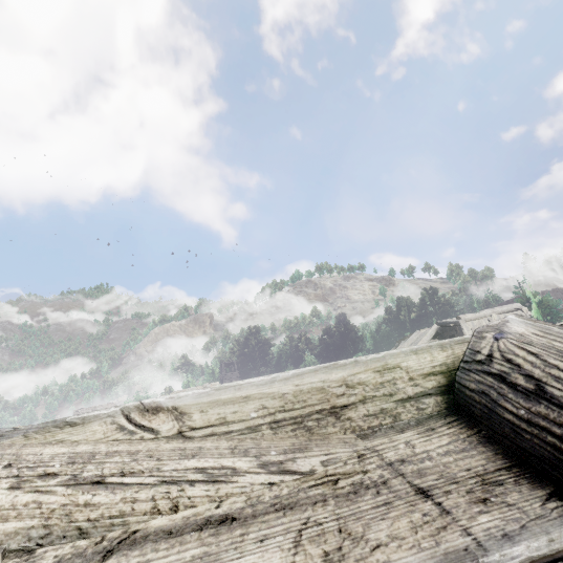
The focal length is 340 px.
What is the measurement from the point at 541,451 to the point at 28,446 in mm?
1598

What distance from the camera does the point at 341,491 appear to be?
104cm

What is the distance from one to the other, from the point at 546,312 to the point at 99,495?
30742 millimetres

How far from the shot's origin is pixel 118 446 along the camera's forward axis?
1.18 metres

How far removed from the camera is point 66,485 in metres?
1.07

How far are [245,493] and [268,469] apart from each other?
3.7 inches

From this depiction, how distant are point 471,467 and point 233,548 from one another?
2.39 feet

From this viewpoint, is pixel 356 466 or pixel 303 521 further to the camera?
pixel 356 466

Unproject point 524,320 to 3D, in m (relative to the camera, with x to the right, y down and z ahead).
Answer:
(0.94, 0.15, 1.26)

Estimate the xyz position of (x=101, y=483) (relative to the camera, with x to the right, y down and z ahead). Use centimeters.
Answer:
(-54, 61, 108)

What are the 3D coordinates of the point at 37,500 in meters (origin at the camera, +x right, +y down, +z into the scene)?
(-0.71, 0.64, 1.06)

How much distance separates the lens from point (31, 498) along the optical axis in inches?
41.6

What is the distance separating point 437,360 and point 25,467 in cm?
149

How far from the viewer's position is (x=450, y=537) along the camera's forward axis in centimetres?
85

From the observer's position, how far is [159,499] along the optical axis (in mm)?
1072

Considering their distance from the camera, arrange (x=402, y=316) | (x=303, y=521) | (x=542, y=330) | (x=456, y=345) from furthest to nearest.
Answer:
(x=402, y=316), (x=456, y=345), (x=542, y=330), (x=303, y=521)

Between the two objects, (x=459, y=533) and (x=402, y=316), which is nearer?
(x=459, y=533)

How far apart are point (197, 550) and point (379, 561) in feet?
1.52

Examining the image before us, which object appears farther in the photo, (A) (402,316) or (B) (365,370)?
(A) (402,316)

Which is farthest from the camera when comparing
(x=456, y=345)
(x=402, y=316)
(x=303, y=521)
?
(x=402, y=316)

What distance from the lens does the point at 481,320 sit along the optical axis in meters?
20.4

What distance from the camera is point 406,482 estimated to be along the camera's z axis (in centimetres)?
103

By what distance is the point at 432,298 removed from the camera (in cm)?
7396
